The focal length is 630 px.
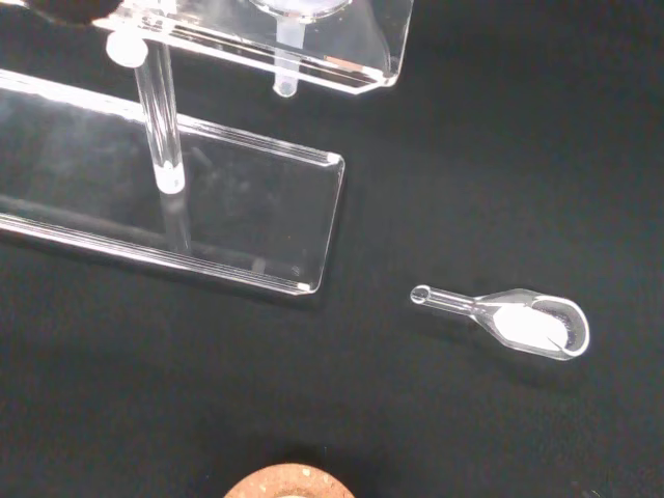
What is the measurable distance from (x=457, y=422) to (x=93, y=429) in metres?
0.194

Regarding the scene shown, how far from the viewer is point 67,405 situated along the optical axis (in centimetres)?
32.8

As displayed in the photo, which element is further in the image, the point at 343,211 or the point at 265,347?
the point at 343,211

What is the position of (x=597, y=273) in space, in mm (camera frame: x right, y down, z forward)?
(168, 15, 410)

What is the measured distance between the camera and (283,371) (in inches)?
13.86

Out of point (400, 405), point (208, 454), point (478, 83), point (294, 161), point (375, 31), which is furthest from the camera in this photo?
point (478, 83)

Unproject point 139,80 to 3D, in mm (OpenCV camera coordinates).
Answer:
(-88, -76, 286)

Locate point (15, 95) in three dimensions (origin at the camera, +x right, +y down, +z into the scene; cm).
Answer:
(-19.6, -9.4, 39.1)

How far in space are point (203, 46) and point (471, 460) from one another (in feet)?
0.849

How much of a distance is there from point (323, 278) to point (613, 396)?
185 millimetres

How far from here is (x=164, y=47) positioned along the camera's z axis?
269 millimetres

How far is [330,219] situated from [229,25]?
0.195 metres

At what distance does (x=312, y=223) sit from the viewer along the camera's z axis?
1.279 ft

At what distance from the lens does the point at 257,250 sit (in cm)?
37.7

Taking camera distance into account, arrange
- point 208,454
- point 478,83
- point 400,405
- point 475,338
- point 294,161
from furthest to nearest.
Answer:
point 478,83 → point 294,161 → point 475,338 → point 400,405 → point 208,454

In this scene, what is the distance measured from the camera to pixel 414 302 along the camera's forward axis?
0.381m

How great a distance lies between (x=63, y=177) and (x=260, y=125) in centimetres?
12.4

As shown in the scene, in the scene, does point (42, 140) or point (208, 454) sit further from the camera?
point (42, 140)

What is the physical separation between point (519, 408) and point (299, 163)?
0.199 m

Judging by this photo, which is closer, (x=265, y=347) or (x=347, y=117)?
(x=265, y=347)

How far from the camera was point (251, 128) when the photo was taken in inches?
16.19

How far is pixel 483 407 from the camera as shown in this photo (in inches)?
14.29

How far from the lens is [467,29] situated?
475mm
